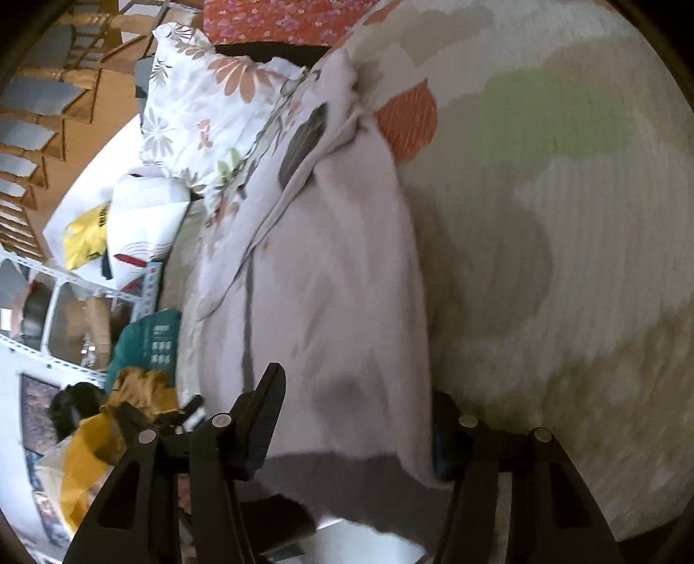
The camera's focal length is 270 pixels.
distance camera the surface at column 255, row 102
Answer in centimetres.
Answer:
41.3
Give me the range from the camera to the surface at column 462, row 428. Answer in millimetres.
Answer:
71
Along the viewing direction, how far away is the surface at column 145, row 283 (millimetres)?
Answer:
753
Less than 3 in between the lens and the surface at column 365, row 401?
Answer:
no
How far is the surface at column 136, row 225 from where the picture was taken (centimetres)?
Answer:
69.7
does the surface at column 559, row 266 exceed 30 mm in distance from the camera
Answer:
yes
